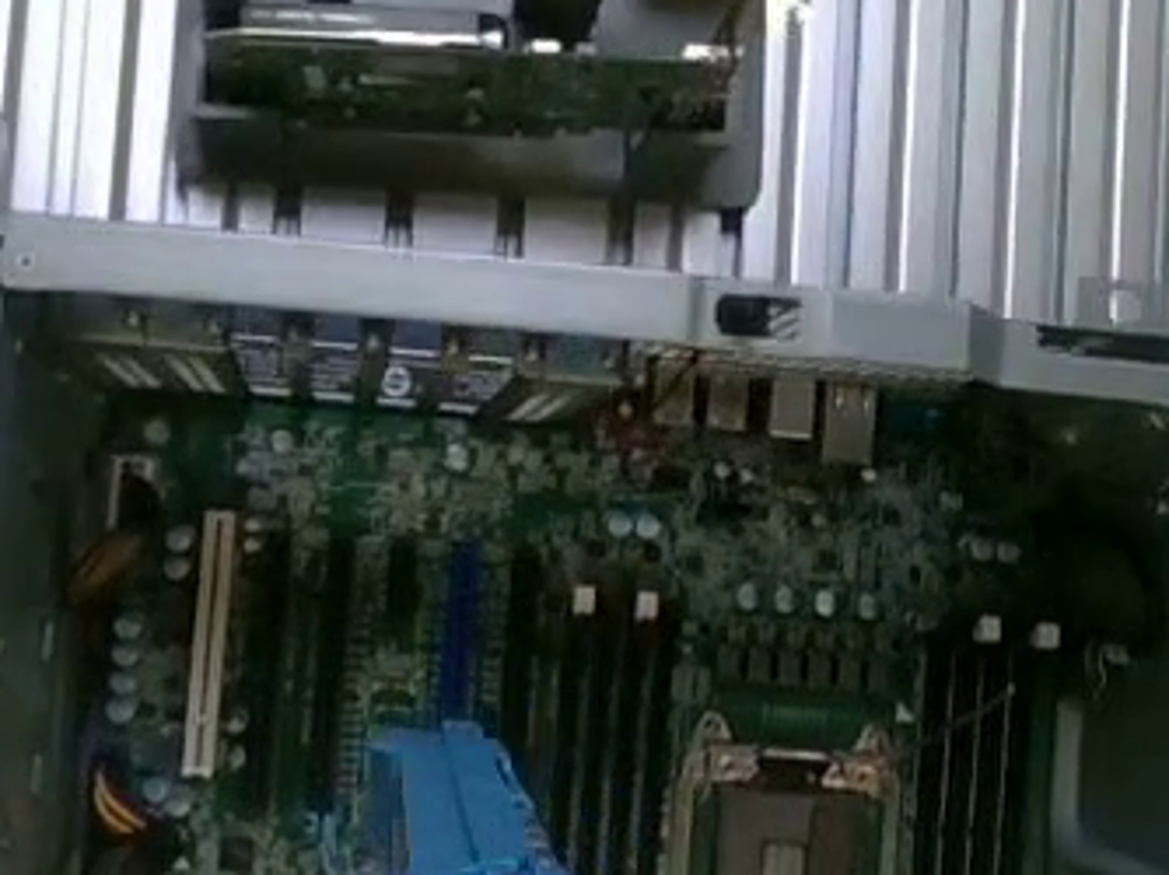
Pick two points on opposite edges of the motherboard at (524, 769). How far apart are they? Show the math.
Physical span: about 31.6 cm
Edge pixels: (96, 771), (1041, 767)
Span in the image = sqrt((1041 - 96)^2 + (771 - 767)^2) = 945 px
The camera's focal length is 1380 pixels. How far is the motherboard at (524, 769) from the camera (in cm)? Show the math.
Depth = focal length * physical span / span in the image = 1380 * 31.6 / 945 = 46.1 cm
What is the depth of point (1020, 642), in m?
0.462
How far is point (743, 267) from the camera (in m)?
0.488
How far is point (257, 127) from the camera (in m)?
0.458
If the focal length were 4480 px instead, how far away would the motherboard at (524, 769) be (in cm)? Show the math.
Depth = focal length * physical span / span in the image = 4480 * 31.6 / 945 = 149.8 cm
